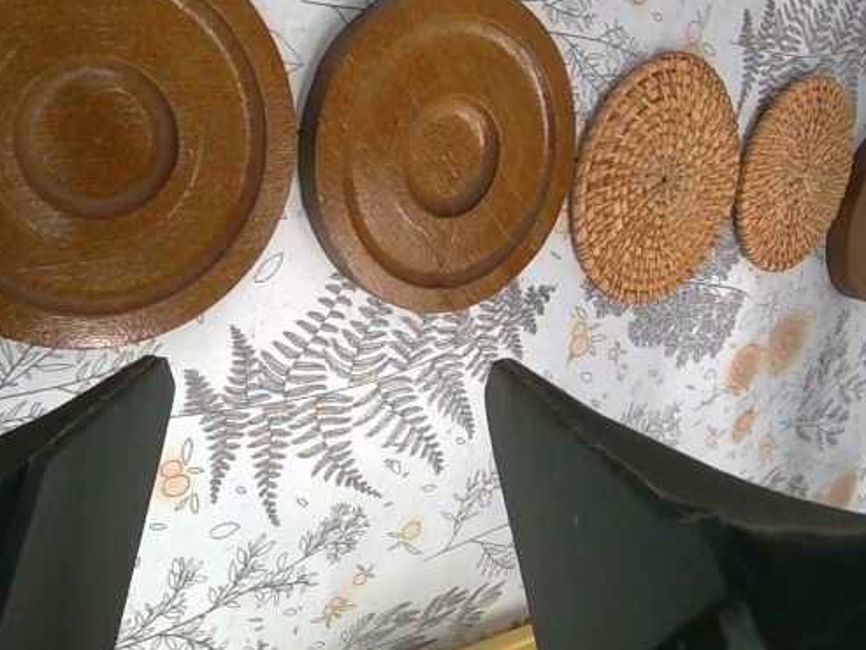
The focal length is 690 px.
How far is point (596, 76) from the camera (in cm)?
26.5
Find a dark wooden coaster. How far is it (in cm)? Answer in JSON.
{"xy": [67, 122], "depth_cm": 16.9}
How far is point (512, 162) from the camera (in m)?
0.243
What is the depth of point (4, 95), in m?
0.159
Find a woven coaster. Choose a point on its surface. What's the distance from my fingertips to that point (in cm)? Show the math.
Where the fingertips would meet: pixel (326, 370), depth ~ 14.9 cm
Woven coaster: pixel (657, 166), depth ~ 28.7 cm
Ahead = object depth - fingertip depth = 28.7 - 14.9 = 13.8 cm
Right of the fingertips ~ 13.7 cm
Down from the fingertips ~ -6.9 cm
Total distance = sqrt(ahead**2 + right**2 + down**2) = sqrt(13.8**2 + 13.7**2 + (-6.9)**2) = 20.6 cm
